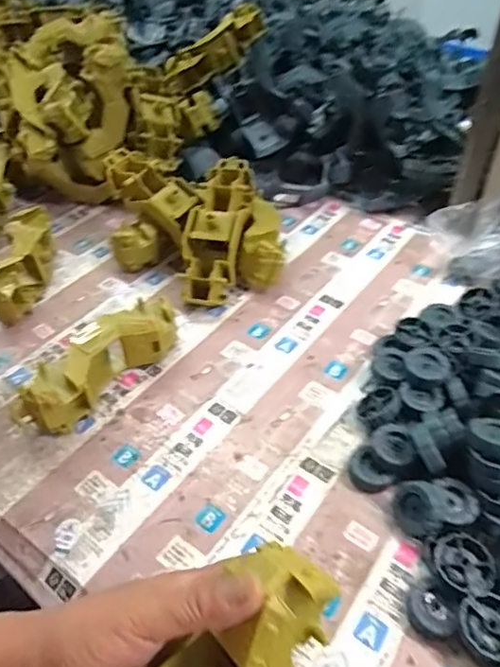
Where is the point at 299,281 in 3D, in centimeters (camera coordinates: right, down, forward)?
(5.7, -6.1, 62.8)

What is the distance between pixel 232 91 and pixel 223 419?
0.507 metres

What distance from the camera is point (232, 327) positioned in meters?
0.580

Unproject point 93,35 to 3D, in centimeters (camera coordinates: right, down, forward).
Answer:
(-22.6, -42.9, 78.0)

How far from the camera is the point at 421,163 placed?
26.56 inches

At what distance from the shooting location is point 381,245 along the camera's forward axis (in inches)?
26.62

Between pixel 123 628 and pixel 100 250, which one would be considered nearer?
pixel 123 628

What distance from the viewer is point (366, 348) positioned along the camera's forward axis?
54.9 cm

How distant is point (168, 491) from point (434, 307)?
334 millimetres

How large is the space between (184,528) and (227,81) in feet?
2.112

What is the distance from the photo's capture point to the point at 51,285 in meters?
0.648

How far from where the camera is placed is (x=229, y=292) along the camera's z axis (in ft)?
2.005

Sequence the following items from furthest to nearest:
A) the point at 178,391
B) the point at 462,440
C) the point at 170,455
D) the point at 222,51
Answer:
the point at 222,51
the point at 178,391
the point at 170,455
the point at 462,440

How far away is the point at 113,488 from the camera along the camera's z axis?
1.465ft

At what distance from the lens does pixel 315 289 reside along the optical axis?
619 mm

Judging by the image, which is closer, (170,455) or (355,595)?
(355,595)

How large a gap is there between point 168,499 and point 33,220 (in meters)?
0.411

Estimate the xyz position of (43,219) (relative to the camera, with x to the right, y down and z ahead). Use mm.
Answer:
(-257, -141, 671)

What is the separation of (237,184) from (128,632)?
474 mm

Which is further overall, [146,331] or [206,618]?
[146,331]

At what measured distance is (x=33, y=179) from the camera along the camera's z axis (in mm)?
780

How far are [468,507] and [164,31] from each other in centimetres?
78.7

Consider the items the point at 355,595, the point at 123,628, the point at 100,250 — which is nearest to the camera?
the point at 123,628
